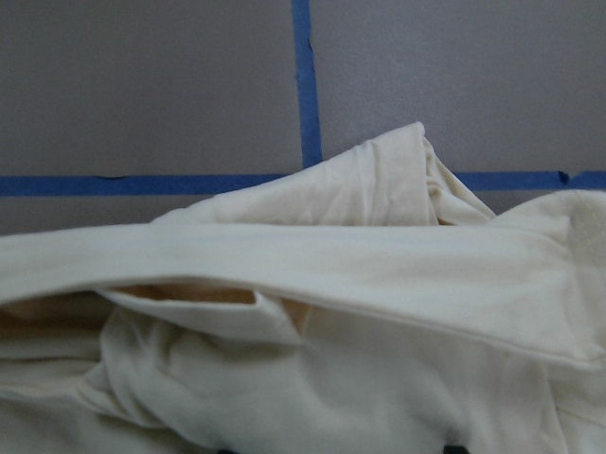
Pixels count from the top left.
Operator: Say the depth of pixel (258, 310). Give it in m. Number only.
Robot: 0.126
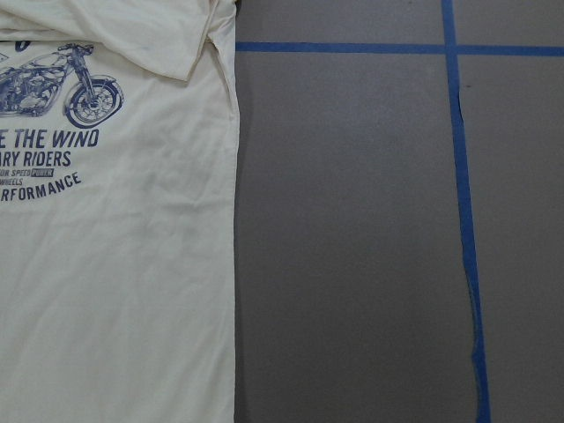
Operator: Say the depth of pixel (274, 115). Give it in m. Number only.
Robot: 0.346
